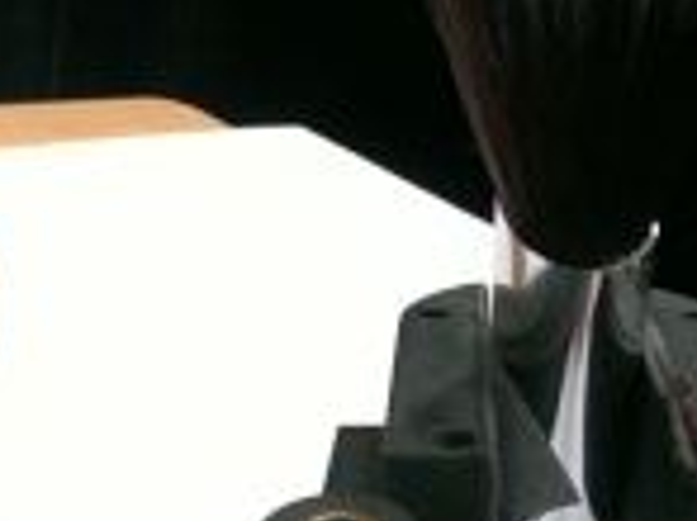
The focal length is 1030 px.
Question: Ranking pixel (210,54) and pixel (381,504) by distance from the camera, which comes out farther?
Answer: Of pixel (210,54) and pixel (381,504), the more remote from the camera is pixel (210,54).

Question: Determine whether pixel (348,168) is positioned farther from the camera than pixel (486,7).
Answer: Yes

Question: How far does the camera sit from pixel (547,253)? Give it in millimetres. A rough figure will do.
Answer: The distance between the lens and pixel (547,253) is 82 mm.

Question: Tell me how far into the scene pixel (604,54) sits, measured from the camera. Give it in millimetres. A rough figure will do.
Answer: From the viewpoint of this photo, pixel (604,54) is 71 mm away.

Question: Distance of pixel (689,376) from the lens? Give it in millimetres. A rough figure will do.
Answer: Pixel (689,376) is at a depth of 82 mm.

Question: How distant is pixel (604,54) from pixel (348,168)? Give it in millimetres. A rough figure will do.
Answer: Pixel (348,168) and pixel (604,54) are 536 mm apart.

